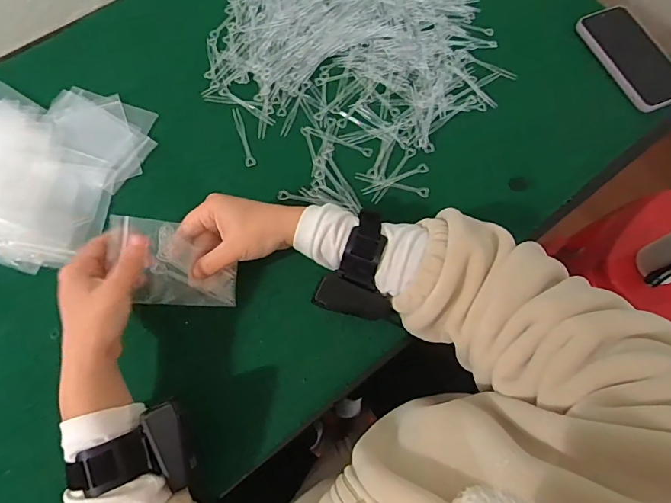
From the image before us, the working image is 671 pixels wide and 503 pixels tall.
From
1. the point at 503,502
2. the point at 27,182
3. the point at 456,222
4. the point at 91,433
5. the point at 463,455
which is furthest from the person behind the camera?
the point at 27,182

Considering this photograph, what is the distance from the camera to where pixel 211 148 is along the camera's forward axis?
0.52m

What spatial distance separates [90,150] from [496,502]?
1.768 ft

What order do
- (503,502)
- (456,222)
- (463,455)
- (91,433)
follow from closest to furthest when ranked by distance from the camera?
1. (503,502)
2. (463,455)
3. (91,433)
4. (456,222)

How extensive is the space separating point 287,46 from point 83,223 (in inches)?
13.05

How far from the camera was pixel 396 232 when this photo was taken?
1.366 ft

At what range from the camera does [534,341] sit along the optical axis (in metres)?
0.32

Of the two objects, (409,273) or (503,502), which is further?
(409,273)

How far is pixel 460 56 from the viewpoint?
1.852 ft

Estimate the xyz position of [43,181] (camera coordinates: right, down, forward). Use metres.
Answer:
(-0.329, -0.079, 0.494)

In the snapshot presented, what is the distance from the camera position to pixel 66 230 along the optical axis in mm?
477

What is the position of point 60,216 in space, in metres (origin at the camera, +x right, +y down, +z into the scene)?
(-0.303, -0.038, 0.482)

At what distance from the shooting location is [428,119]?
1.736ft

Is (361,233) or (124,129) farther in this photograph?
(124,129)

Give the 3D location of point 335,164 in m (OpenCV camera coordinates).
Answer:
(0.000, -0.103, 0.516)

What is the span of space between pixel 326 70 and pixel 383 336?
34.8cm

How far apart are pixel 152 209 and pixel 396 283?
286 millimetres

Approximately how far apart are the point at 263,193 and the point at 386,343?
0.720ft

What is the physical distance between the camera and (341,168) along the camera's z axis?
514 millimetres

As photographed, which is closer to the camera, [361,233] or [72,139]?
[361,233]

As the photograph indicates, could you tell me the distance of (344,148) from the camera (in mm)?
526

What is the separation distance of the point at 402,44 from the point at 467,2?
129mm

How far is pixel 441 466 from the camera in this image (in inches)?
11.35
